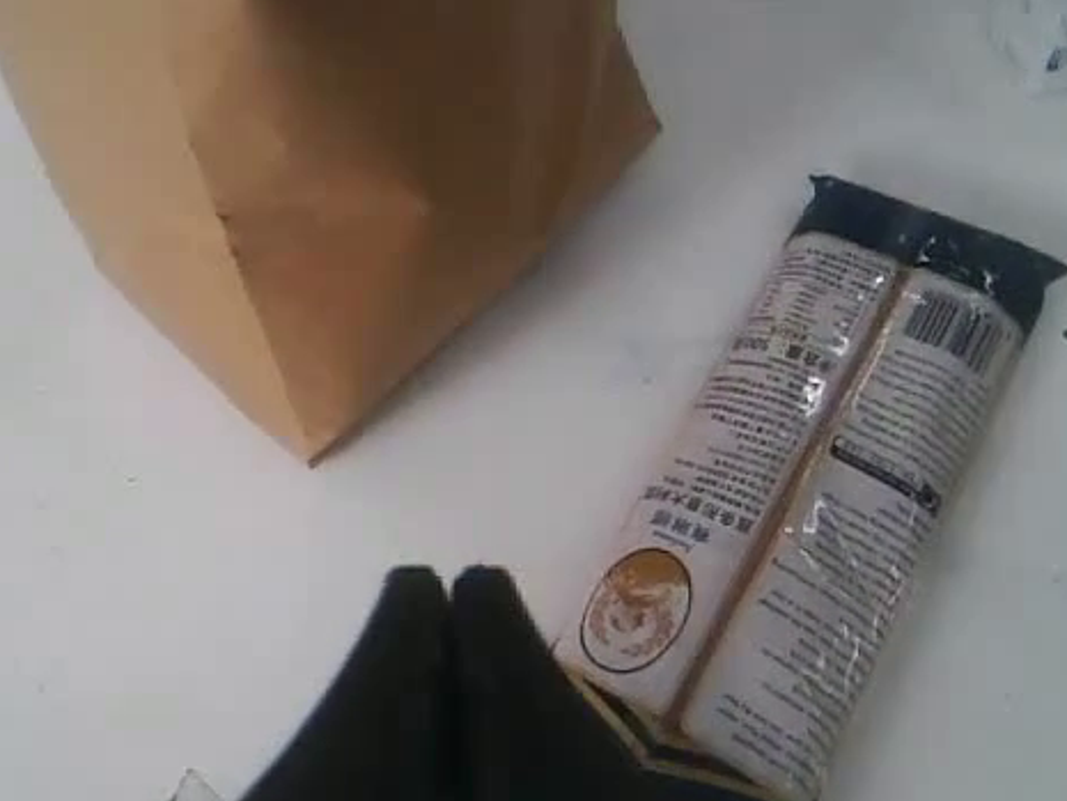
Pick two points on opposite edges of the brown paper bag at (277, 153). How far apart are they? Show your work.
Real span: about 22.9 cm
Endpoints: (42, 153), (636, 153)
Span in the image = 636 - 42 = 594 px
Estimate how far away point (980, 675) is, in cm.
36.7
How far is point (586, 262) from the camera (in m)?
0.470
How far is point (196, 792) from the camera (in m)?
0.375
